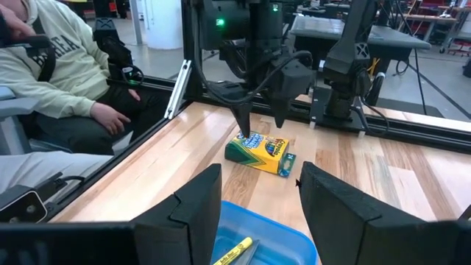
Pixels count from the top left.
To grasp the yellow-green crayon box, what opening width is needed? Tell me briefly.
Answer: I'd put it at 63 mm.
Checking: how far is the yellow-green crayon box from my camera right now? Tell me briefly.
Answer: Estimated at 405 mm.
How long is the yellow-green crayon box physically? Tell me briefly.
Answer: 121 mm.
